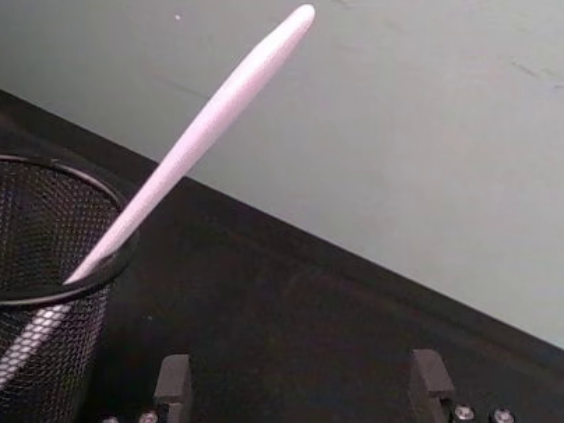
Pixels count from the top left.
Q1. Going by depth from the camera, is pixel (x=152, y=59) the nearer one relative to pixel (x=165, y=215)?
A1. No.

Q2. Going by depth from the camera, is pixel (x=42, y=11) the nearer one relative to pixel (x=358, y=23)?
A2. No.

Q3. Check whether the distance from the camera to pixel (x=437, y=143) is below 10 in.
A3. No.

Q4. How far away from the viewer does pixel (x=256, y=31) sit, in inches?
A4. 27.3 in.

Q5. Tell me the distance from the viewpoint to pixel (x=267, y=123). Use inches.
A5. About 29.3 in from the camera.

Q6. Give me the direct distance from pixel (x=42, y=11) to pixel (x=267, y=123). Use inches.
A6. They're about 14.6 in apart.

Q7. How far is pixel (x=256, y=31) located from pixel (x=152, y=59), in inches?
A7. Roughly 6.3 in in a straight line.

